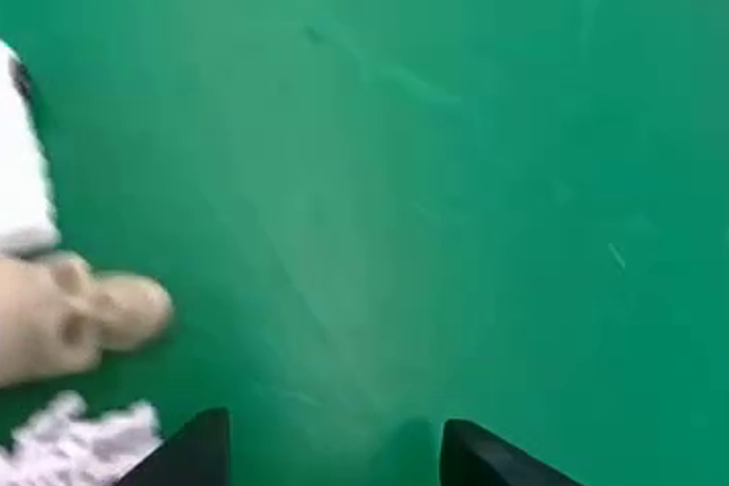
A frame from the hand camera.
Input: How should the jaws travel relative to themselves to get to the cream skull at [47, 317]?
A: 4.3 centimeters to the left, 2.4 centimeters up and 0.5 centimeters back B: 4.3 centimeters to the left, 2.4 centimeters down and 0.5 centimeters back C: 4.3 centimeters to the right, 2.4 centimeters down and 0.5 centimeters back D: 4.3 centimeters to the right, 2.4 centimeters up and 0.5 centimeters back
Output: A: 4.3 centimeters to the left, 2.4 centimeters up and 0.5 centimeters back
